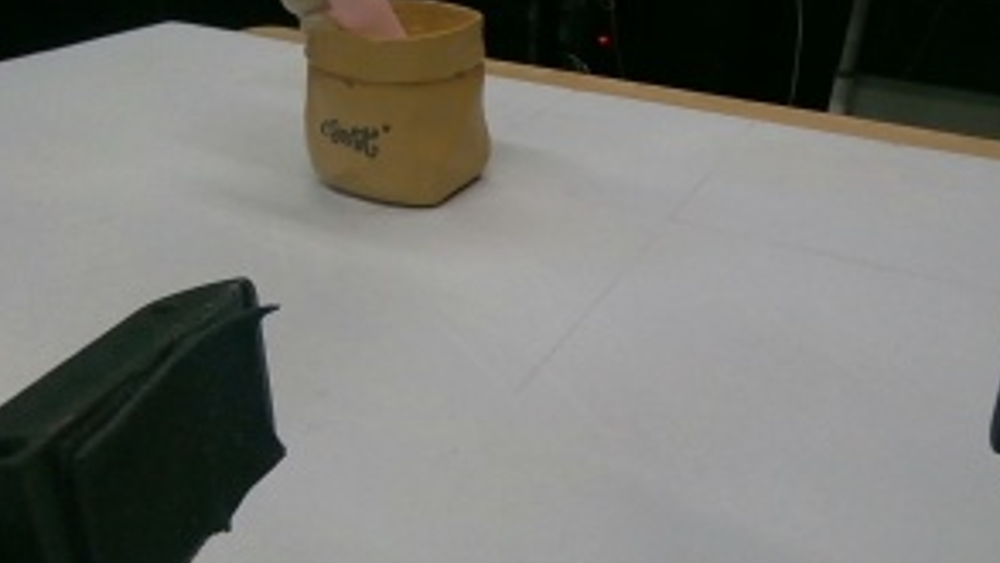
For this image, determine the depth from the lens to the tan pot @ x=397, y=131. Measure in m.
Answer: The camera is 0.313 m from the tan pot @ x=397, y=131.
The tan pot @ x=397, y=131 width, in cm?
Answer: That'd be about 7.6 cm.
